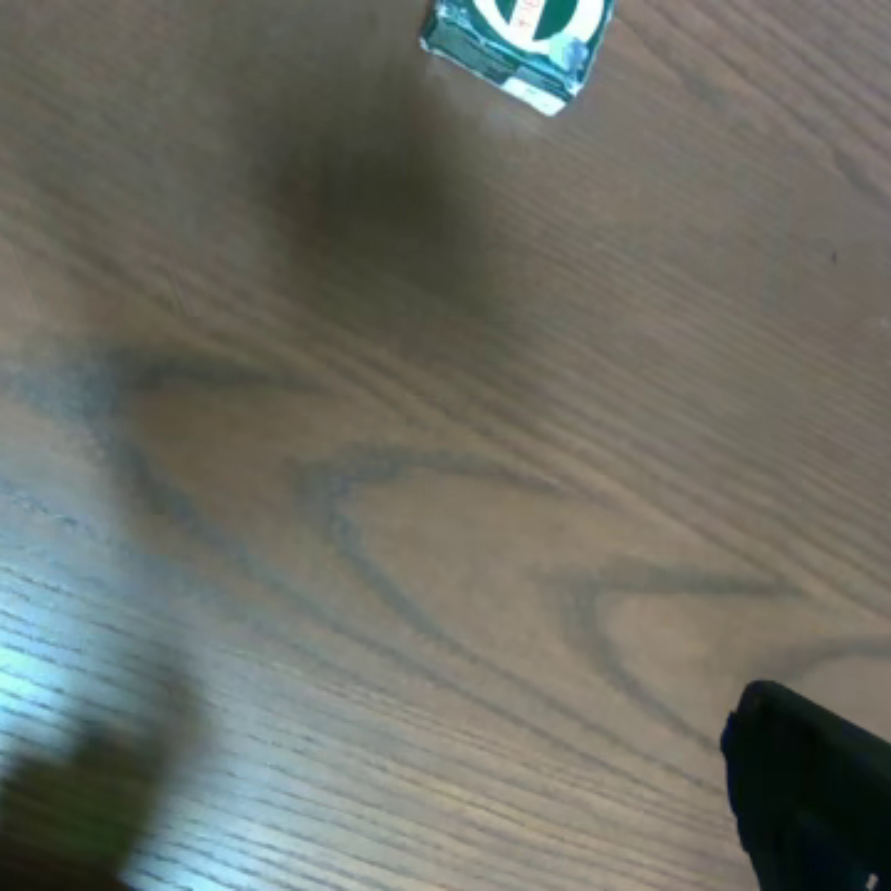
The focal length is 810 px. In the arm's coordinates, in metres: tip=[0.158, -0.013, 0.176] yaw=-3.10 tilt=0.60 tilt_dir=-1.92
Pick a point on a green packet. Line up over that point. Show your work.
Green packet: at (520, 40)
Spot straight below the gripper: (193, 594)
Offset right in the picture: about 0.111 m
Offset up in the picture: about 0.200 m
Picture right, in the arm's axes = (cos(yaw), sin(yaw)) = (cos(-3.10), sin(-3.10)) = (-0.999, -0.042)
Picture up, in the arm's axes = (-sin(yaw), cos(yaw)) = (0.042, -0.999)
Move = offset right * picture right + offset up * picture up = 0.111 * (-0.999, -0.042) + 0.200 * (0.042, -0.999) = (-0.102, -0.204) m
New position = tip + move = (0.158, -0.013) + (-0.102, -0.204) = (0.056, -0.217) m
Length of the move = sqrt((-0.102)^2 + (-0.204)^2) = 0.228 m
Already lined up (within 0.02 m)? 0.228 >= 0.02, so no
